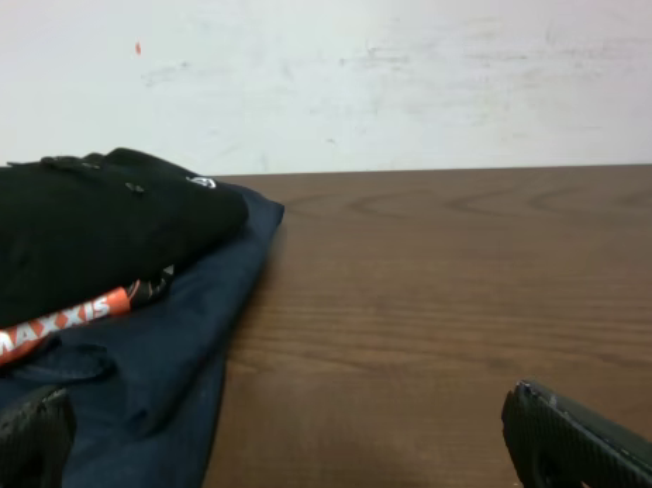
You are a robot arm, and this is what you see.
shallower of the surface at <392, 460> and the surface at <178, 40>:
The surface at <392, 460>.
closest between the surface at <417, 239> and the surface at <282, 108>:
The surface at <417, 239>.
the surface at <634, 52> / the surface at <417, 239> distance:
0.35 m.
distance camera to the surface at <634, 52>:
0.55 m.
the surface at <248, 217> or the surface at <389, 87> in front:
The surface at <248, 217>.
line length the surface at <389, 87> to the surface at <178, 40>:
0.26 m.
